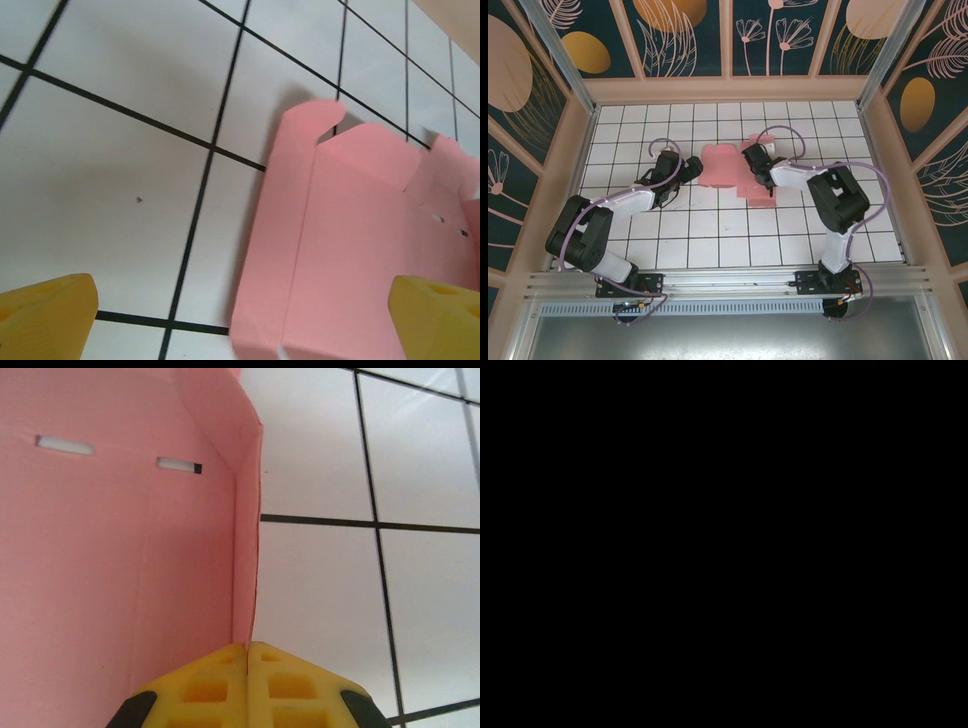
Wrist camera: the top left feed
- i need the depth for the spot at pixel <195, 259>
- 0.163 m
- Between the spot at pixel <444, 260> and the box at <352, 240>, how far is it?
- 0.132 m
- Please report how much more distance separates the camera from the box at <352, 240> than from the spot at pixel <39, 126>.
- 0.090 m
